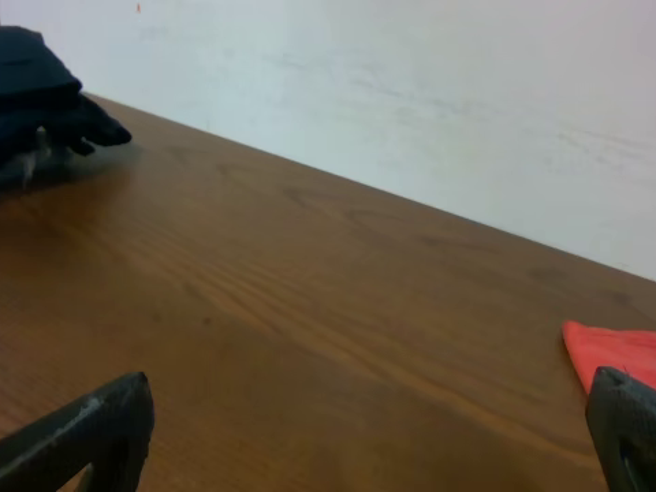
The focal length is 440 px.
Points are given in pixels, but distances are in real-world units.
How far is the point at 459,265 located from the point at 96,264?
36.2 cm

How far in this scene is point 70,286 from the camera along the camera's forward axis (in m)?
0.382

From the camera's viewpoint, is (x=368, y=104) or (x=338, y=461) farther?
(x=368, y=104)

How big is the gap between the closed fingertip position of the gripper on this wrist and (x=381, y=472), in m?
0.204

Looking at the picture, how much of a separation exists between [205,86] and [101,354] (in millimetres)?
517

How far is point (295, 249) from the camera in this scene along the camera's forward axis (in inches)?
18.68

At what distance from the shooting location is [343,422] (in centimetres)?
29.6

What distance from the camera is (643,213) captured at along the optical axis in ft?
1.625

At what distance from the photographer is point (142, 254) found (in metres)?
0.433

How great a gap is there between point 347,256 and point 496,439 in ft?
0.780

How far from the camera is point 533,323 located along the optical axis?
415mm

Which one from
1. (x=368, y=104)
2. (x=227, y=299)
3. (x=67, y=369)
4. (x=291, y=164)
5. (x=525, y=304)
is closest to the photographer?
(x=67, y=369)

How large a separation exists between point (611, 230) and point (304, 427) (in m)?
0.453

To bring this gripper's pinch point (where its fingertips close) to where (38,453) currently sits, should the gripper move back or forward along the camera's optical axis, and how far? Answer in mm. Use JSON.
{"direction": "back", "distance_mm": 27}

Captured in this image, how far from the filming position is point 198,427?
282 mm

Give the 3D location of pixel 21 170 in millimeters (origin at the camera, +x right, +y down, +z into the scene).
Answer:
(-334, -83, 512)

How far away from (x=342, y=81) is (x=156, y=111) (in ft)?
1.190

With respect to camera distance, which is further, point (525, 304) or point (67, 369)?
point (525, 304)

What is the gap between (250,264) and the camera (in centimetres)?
44.2

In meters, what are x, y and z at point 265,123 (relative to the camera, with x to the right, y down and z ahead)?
(-0.094, -0.189, 0.694)

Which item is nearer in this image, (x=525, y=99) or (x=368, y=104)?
(x=525, y=99)

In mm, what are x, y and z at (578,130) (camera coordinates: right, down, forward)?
(295, -136, 495)

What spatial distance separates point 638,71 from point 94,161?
0.656 meters

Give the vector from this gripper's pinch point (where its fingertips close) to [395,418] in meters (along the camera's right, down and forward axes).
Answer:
(0.039, 0.085, 0.208)

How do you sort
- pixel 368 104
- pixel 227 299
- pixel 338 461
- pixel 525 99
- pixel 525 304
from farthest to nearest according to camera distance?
pixel 368 104
pixel 525 99
pixel 525 304
pixel 227 299
pixel 338 461

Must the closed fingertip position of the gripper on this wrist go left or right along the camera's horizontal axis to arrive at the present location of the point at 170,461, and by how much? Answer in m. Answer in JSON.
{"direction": "left", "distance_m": 0.098}

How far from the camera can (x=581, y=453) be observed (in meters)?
0.294
